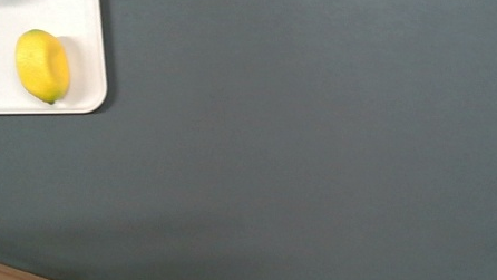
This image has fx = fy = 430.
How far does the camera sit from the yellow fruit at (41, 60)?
49.4 cm.
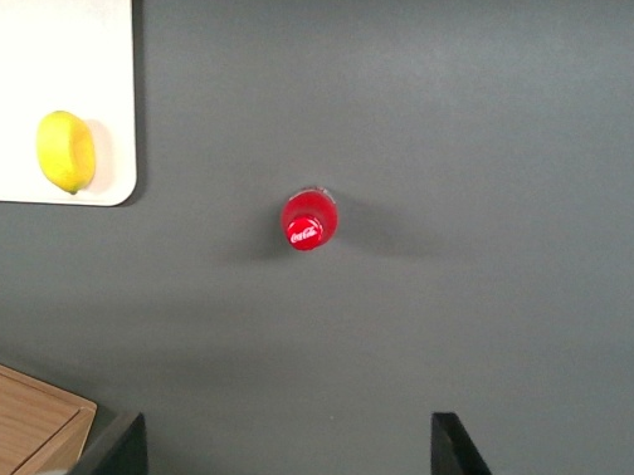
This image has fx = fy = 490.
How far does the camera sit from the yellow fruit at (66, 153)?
49.1 cm.
